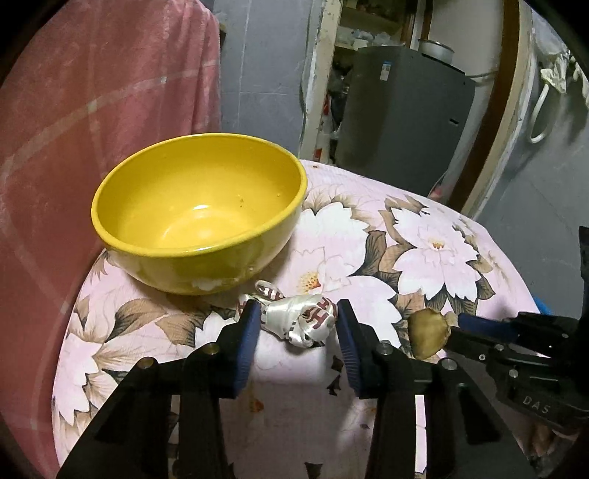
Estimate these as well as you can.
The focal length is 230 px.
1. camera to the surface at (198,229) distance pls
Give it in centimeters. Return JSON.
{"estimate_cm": 17}
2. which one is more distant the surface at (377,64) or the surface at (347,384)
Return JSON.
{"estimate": "surface at (377,64)"}
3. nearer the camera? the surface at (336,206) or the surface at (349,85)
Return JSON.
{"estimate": "surface at (336,206)"}
